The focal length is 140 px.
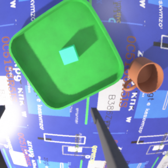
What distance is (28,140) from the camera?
560mm

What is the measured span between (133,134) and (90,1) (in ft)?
1.662

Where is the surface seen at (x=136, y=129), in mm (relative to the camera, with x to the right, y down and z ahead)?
(216, 179, 534)

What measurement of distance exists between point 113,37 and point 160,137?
481 millimetres

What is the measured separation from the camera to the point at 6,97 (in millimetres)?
481

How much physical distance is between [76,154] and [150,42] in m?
0.531

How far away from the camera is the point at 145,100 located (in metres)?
0.485

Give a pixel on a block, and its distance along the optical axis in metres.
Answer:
[69, 54], 0.381 metres

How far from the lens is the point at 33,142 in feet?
1.852

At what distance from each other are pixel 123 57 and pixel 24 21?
326 millimetres

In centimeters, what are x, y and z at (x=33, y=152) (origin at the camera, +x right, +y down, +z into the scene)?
(-22.6, 32.8, 59.1)

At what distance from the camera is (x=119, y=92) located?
47.3cm

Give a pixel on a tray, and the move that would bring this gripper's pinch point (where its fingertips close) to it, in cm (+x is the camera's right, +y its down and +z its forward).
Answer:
(47, 60), offset (-7.3, -9.8, 28.3)

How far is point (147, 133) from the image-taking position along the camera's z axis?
0.544m

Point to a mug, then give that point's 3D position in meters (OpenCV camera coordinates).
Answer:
(145, 76), at (0.207, -0.023, 0.448)

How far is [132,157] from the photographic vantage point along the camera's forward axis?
1.971 ft

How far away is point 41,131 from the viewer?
0.537 meters
